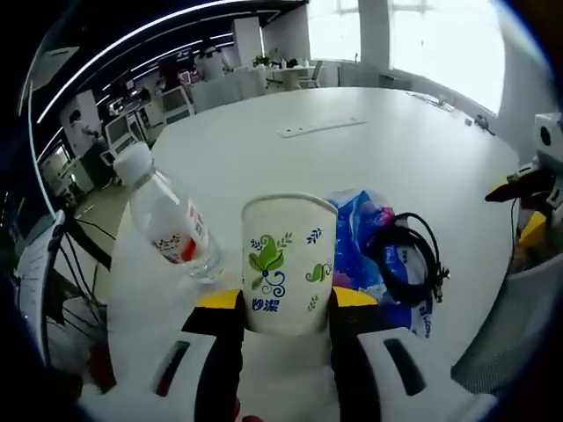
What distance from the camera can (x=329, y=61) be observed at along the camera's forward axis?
2.812m

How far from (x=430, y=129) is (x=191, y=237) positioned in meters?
0.809

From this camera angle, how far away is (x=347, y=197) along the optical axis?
8.80 inches

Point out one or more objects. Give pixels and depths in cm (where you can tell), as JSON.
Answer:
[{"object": "paper cup", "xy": [288, 262], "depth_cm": 9.3}, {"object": "blue packet", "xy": [369, 255], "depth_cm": 17.7}, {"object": "water bottle", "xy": [167, 220]}]

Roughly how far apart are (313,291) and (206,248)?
0.124 meters

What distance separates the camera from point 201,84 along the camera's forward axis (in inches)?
31.57

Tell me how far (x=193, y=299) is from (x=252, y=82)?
3.734ft

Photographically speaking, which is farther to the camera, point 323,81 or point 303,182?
point 323,81

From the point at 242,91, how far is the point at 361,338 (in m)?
1.175

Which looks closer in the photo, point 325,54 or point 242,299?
point 242,299

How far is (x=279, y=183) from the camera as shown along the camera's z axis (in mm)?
329

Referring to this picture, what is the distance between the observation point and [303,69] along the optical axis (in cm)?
265.9

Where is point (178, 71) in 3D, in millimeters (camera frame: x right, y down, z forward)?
(-1698, -2154, 1904)

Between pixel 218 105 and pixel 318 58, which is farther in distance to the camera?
pixel 318 58

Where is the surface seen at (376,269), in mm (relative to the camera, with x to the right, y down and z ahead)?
(83, 55, 151)

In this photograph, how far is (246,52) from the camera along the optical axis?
3.770 meters

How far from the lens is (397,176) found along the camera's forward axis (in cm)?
32.1

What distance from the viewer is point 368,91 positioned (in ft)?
3.000
